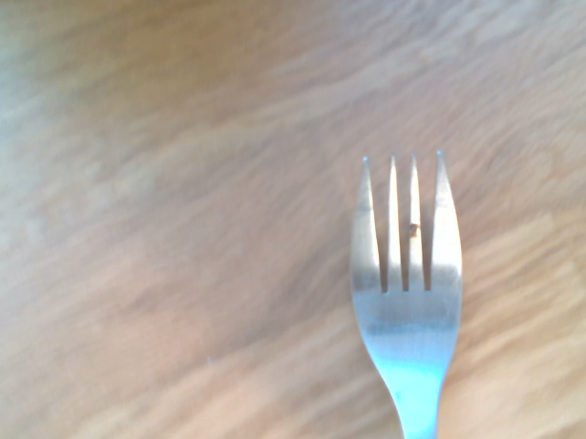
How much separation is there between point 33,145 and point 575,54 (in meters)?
0.151

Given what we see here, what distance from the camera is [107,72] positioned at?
162 mm

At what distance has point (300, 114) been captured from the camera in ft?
0.525

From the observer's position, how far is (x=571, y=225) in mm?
156

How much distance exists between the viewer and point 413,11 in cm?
16.3

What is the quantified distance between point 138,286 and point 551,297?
0.109 metres

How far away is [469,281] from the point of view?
0.507 ft

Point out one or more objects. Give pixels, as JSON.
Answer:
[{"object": "fork", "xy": [406, 323]}]

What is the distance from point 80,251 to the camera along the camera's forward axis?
157 millimetres

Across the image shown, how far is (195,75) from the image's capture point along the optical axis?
161mm

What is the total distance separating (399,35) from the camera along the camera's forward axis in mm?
162

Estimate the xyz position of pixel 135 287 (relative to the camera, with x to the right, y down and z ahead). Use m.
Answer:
(-0.042, 0.018, 0.155)

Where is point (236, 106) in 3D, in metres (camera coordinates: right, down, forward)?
(-0.016, -0.031, 0.160)

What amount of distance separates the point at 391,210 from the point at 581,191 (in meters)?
0.051

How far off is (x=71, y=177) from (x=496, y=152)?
0.116m
